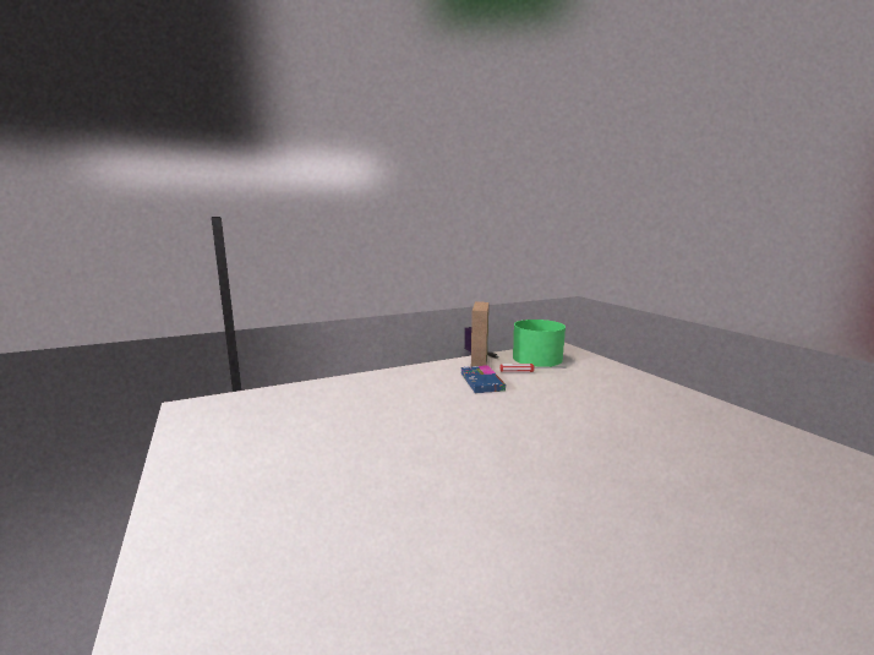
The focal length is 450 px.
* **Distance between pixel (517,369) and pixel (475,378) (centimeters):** 13 cm
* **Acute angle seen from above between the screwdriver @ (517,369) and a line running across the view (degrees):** 1°
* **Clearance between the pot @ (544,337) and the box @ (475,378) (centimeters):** 10 cm
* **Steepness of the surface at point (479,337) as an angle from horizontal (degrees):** 90°
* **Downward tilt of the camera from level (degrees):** 14°
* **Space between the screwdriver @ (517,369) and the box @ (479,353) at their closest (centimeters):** 3 cm
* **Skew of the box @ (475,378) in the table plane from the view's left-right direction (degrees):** 79°
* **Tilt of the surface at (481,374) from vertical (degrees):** 90°
